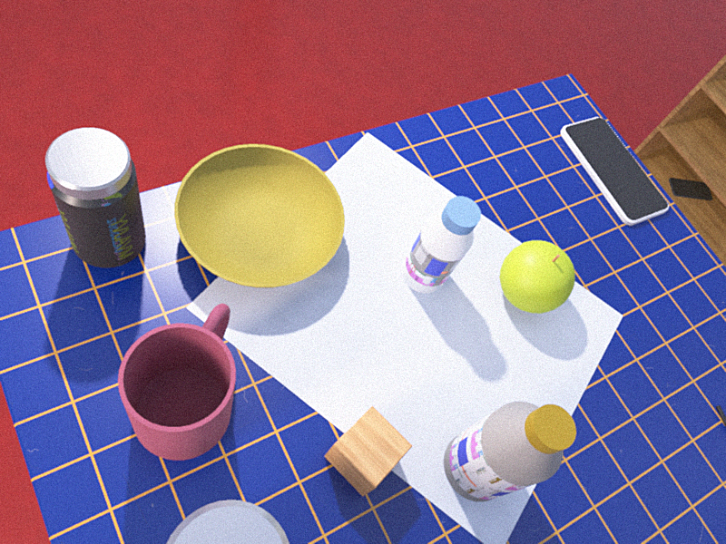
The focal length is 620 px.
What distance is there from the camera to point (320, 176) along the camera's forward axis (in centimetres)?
57.8

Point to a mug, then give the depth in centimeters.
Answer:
(180, 386), 48.9 centimeters

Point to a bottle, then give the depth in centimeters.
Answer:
[508,450], 41.8 centimeters

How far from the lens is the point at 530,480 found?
421mm

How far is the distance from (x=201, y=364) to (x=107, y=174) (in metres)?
0.158

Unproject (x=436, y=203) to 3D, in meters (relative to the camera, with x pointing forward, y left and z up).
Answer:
(0.637, -0.076, 0.071)

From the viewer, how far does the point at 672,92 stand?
2.332 metres

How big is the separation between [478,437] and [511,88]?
1.903m

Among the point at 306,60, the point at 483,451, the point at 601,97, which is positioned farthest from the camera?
the point at 601,97

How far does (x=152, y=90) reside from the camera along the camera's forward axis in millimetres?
1789

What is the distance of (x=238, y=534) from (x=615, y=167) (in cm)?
57.7

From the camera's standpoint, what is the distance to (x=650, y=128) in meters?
2.206

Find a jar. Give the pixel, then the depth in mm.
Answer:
(97, 196), 434 mm

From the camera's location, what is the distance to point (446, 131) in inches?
27.06

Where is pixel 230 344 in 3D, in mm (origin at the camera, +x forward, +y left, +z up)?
(519, 111, -61)

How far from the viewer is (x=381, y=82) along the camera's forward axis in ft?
6.604

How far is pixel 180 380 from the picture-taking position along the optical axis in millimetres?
491

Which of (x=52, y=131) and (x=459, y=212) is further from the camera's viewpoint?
(x=52, y=131)

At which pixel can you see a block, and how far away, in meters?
(368, 451), 0.459 meters

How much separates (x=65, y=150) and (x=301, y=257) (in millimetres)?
213

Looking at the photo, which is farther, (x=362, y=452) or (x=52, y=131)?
(x=52, y=131)
